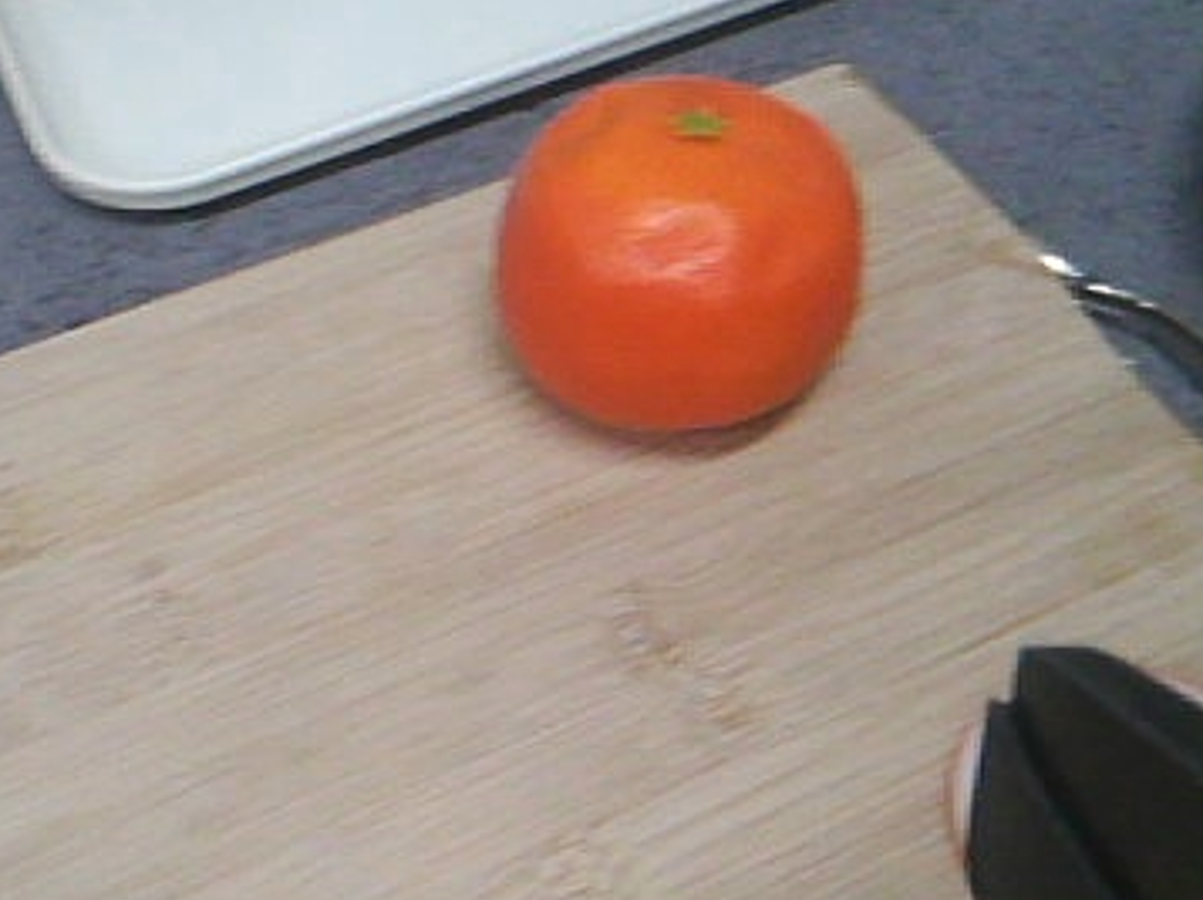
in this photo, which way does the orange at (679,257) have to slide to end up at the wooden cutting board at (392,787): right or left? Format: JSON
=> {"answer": "left"}
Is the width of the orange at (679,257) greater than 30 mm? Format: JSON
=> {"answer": true}
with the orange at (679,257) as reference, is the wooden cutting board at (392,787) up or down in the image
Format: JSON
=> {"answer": "down"}
